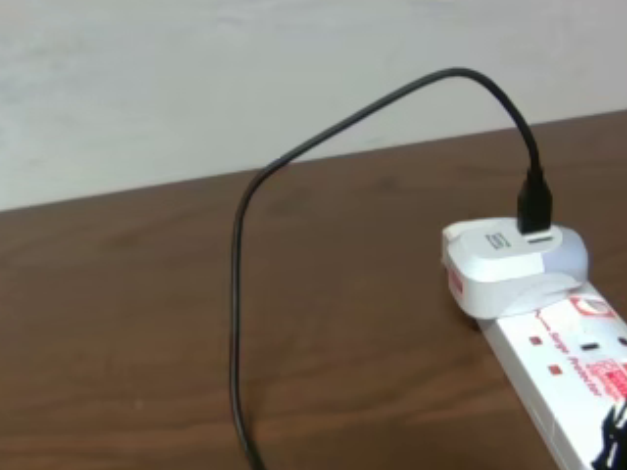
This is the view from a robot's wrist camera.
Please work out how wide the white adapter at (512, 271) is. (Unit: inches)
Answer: Approx. 3.0 inches.
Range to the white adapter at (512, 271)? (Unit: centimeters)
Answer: Approx. 34.1 centimeters.
